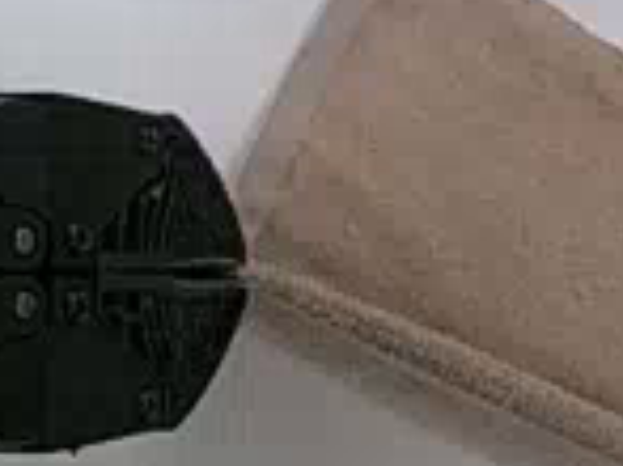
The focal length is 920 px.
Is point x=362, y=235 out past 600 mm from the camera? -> No
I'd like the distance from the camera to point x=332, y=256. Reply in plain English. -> I'd estimate 346 mm.
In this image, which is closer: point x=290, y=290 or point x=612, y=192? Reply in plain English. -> It's point x=290, y=290.
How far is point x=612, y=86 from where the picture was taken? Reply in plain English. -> About 418 mm from the camera.
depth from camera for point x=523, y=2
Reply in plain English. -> I'd say 417 mm.
